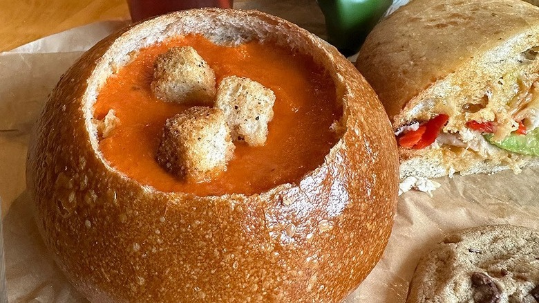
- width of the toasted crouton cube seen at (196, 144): 2.7 centimetres
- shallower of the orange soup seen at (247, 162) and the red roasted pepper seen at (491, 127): The orange soup
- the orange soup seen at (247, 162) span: 9.2 centimetres
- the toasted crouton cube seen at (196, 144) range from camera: 29.9 centimetres
